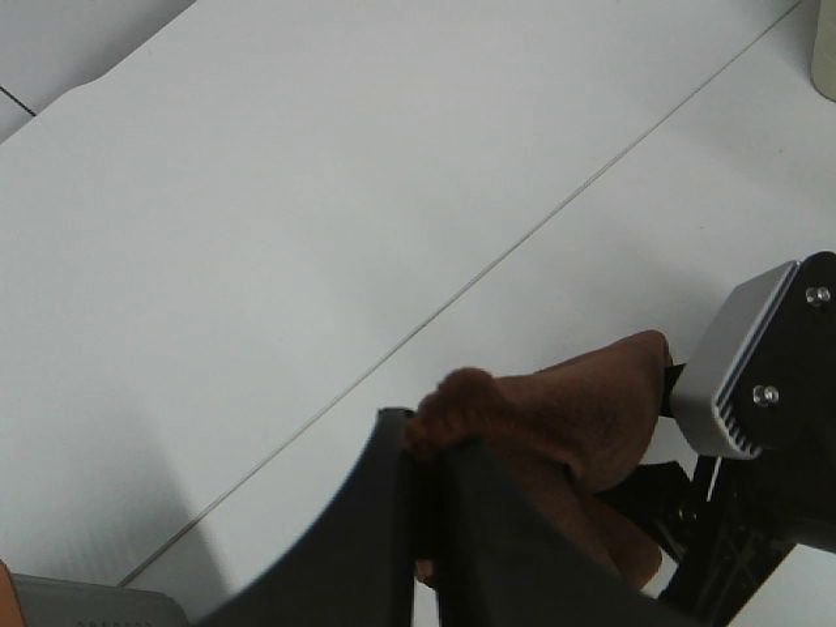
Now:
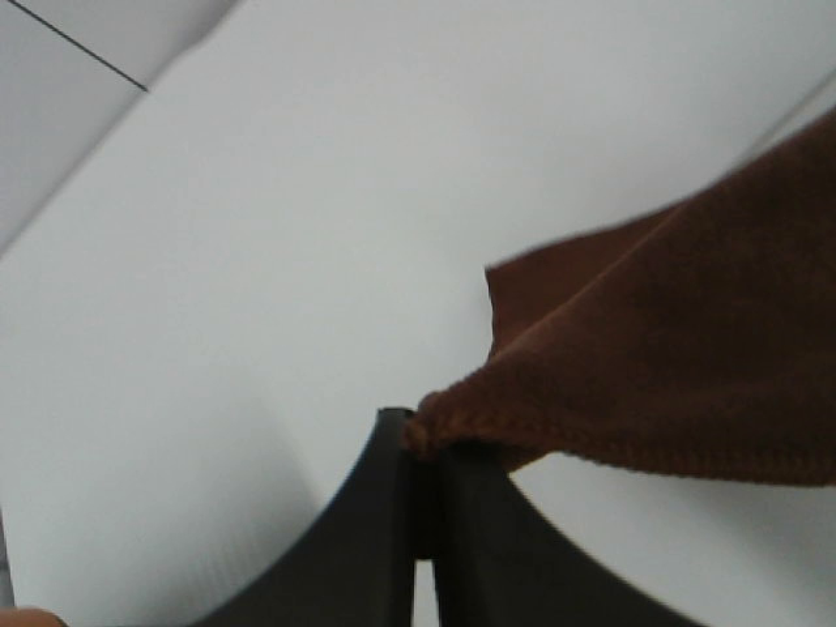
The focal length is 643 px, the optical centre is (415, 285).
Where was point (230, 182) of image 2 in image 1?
[114, 210]
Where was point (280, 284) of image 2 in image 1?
[156, 304]
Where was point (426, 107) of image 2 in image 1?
[298, 173]
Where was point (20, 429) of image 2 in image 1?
out of view
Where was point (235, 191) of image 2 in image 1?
[119, 219]
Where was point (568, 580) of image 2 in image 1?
on the gripper
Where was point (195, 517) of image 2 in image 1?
[57, 504]
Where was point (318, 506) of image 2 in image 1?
[177, 491]
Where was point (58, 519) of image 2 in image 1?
out of view
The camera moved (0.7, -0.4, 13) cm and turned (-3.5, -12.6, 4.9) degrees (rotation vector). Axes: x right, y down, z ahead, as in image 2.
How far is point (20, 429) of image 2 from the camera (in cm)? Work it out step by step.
Match in image 1: out of view, so can't triangulate
Depth ≈ 68.3 cm
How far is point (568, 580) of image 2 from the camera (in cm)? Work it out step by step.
Match in image 1: it moves with the camera, so can't triangulate
Depth ≈ 6.6 cm
